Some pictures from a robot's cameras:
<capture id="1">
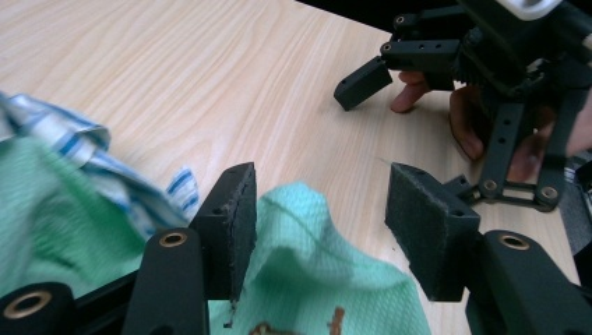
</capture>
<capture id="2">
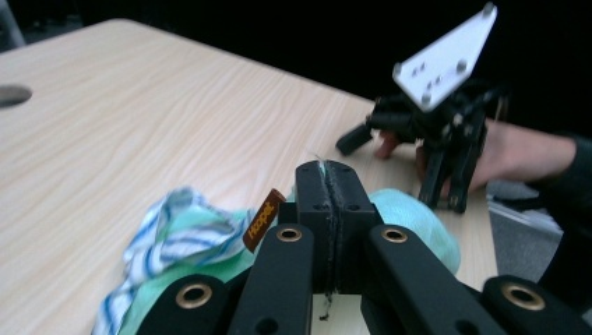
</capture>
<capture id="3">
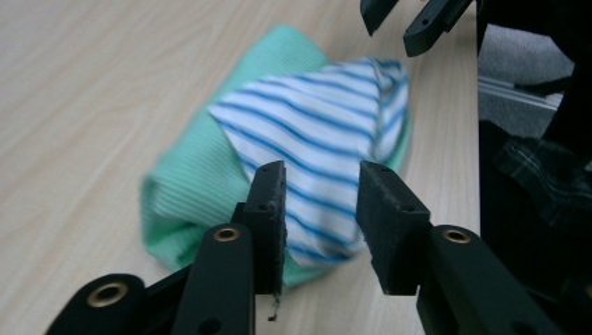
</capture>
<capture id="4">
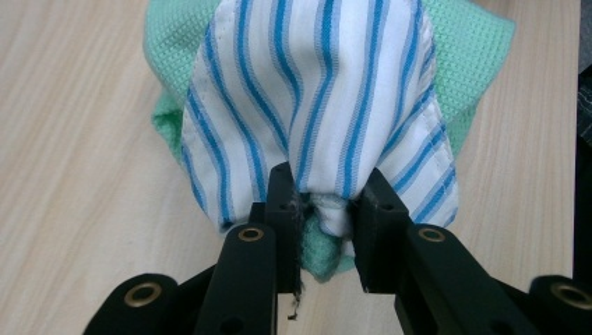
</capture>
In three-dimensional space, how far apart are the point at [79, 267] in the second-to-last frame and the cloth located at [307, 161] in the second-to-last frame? The point at [79, 267] in the second-to-last frame and the cloth located at [307, 161] in the second-to-last frame are 13.1cm apart.
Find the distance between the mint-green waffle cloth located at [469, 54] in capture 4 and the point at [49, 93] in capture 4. The distance from the mint-green waffle cloth located at [469, 54] in capture 4 to the point at [49, 93] in capture 4 is 22.0cm.
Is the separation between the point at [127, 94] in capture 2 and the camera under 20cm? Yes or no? no
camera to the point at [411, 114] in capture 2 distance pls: Judging by eye, the point at [411, 114] in capture 2 is 28.9cm from the camera.
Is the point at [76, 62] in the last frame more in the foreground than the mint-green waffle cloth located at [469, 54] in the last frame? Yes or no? no
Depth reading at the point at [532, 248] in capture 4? The point at [532, 248] in capture 4 has a depth from the camera of 17.1cm.
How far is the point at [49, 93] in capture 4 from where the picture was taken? The camera is separated from the point at [49, 93] in capture 4 by 18.0cm.
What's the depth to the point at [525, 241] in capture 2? Looking through the camera, the point at [525, 241] in capture 2 is about 120.8cm away.
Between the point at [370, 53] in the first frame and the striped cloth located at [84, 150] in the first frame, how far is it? Taking depth into account, the striped cloth located at [84, 150] in the first frame and the point at [370, 53] in the first frame are 24.5cm apart.
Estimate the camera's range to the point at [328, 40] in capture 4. The point at [328, 40] in capture 4 sits 7.7cm from the camera.
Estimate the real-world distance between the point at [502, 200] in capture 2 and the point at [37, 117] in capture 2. The Euclidean distance from the point at [502, 200] in capture 2 to the point at [37, 117] in capture 2 measures 158.3cm.
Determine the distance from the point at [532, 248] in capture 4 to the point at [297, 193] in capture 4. distance from the point at [532, 248] in capture 4 to the point at [297, 193] in capture 4 is roughly 16.3cm
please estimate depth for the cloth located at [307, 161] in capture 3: The camera is separated from the cloth located at [307, 161] in capture 3 by 16.8cm.
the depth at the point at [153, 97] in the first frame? The point at [153, 97] in the first frame has a depth from the camera of 20.5cm.
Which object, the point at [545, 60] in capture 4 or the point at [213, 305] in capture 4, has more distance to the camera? Between the point at [545, 60] in capture 4 and the point at [213, 305] in capture 4, the more distant from the lens is the point at [545, 60] in capture 4.
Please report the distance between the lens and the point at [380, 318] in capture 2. The camera sees the point at [380, 318] in capture 2 at a depth of 7.1cm.
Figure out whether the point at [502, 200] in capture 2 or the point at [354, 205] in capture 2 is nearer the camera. Between the point at [354, 205] in capture 2 and the point at [502, 200] in capture 2, the one that comes first in depth is the point at [354, 205] in capture 2.
